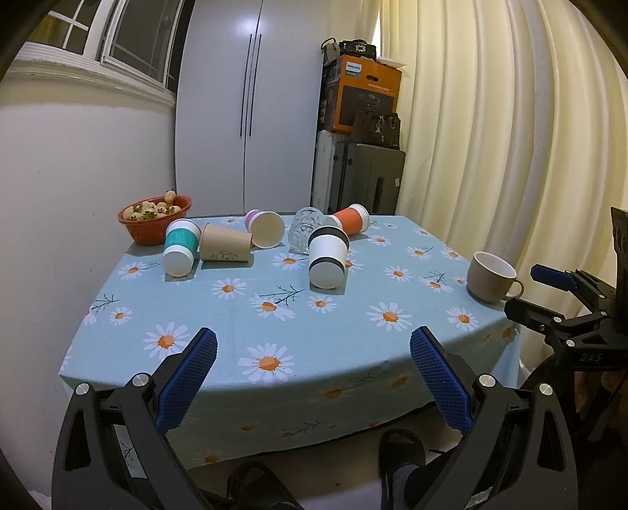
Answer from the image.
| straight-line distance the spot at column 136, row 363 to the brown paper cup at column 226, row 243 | 244 mm |
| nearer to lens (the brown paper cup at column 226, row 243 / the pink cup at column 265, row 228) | The brown paper cup |
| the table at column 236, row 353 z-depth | 252 mm |
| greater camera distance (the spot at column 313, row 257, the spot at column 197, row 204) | The spot at column 197, row 204 |
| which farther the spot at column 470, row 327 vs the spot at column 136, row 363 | The spot at column 470, row 327 |
